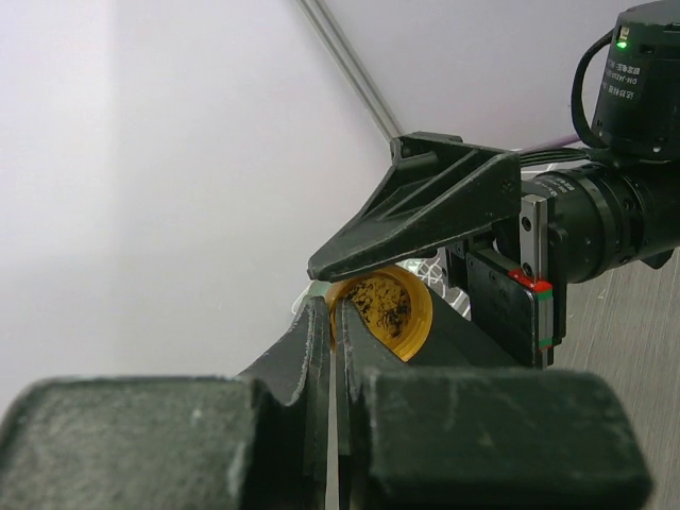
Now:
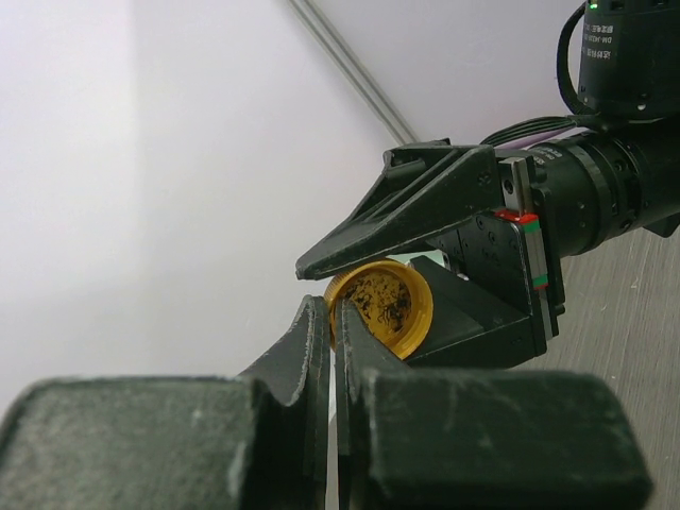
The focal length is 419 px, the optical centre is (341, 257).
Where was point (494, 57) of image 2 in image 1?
[487, 59]
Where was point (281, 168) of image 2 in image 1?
[264, 151]
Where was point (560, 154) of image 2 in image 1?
[572, 187]
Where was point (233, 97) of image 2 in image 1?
[219, 73]
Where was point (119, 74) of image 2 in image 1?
[98, 37]
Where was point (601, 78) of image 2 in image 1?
[620, 116]
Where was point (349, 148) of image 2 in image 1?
[334, 135]
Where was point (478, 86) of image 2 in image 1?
[469, 86]
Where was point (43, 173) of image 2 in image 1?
[9, 138]
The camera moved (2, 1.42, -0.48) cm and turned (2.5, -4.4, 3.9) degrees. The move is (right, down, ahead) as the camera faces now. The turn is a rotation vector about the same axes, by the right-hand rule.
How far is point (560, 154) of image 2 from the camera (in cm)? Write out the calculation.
Same point in image 1: (572, 187)
Lens distortion: small
Corrected for the turn = (572, 187) rotated by (-2.5, 4.4, -3.9) degrees = (609, 186)
Shift in x = 609 - 560 = 49 px
Pixels from centre = 609 - 341 = 268 px
Depth = (focal length * move right - pixels from centre * move ahead) / shift = (419 * 2 - 268 * (-0.48)) / 49 = (838 - (-128.64)) / 49 = 966.64 / 49 = 19.7 cm
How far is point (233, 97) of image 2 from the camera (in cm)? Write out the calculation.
Same point in image 1: (219, 73)
Lens distortion: small
Corrected for the turn = (219, 73) rotated by (-2.5, 4.4, -3.9) degrees = (244, 105)
Shift in x = 244 - 233 = 11 px
Pixels from centre = 244 - 341 = -97 px
Depth = (focal length * move right - pixels from centre * move ahead) / shift = (419 * 2 - (-97) * (-0.48)) / 11 = (838 - 46.56) / 11 = 791.44 / 11 = 71.9 cm
